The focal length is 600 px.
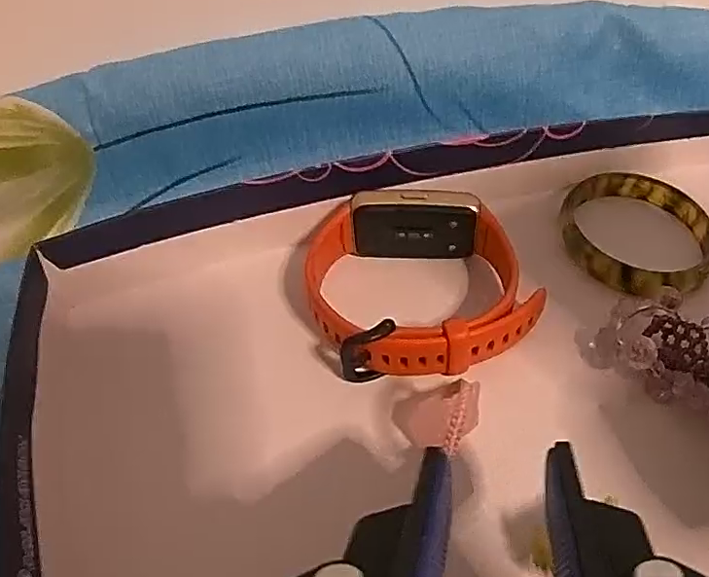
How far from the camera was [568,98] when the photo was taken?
27.8cm

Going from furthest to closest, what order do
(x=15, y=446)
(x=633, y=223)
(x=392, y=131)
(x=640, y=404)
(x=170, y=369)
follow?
(x=392, y=131), (x=633, y=223), (x=170, y=369), (x=640, y=404), (x=15, y=446)

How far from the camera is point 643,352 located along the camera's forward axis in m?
0.159

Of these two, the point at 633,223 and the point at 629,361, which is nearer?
the point at 629,361

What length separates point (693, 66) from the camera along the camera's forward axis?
0.922ft

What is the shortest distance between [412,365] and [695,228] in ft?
0.428

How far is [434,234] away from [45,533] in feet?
0.491

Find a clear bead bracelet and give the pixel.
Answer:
(636,336)

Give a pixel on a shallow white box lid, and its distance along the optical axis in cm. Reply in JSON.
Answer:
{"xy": [120, 385], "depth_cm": 17.7}

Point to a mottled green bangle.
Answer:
(636,243)

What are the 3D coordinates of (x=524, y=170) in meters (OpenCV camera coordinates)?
(0.063, -0.045, 0.215)

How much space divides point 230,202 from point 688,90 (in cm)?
25.7

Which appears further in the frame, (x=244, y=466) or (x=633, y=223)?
(x=633, y=223)

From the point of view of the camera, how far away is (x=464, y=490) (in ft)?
0.484

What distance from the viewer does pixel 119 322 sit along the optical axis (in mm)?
193

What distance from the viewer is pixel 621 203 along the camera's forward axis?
22.1 centimetres

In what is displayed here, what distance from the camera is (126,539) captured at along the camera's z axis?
14.3 cm

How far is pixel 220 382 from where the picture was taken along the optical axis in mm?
176

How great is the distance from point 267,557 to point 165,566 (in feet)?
0.092

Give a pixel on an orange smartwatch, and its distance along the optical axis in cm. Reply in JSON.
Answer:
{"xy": [420, 291], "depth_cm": 19.4}

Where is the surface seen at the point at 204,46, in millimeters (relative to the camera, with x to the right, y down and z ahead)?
(-72, -107, 249)
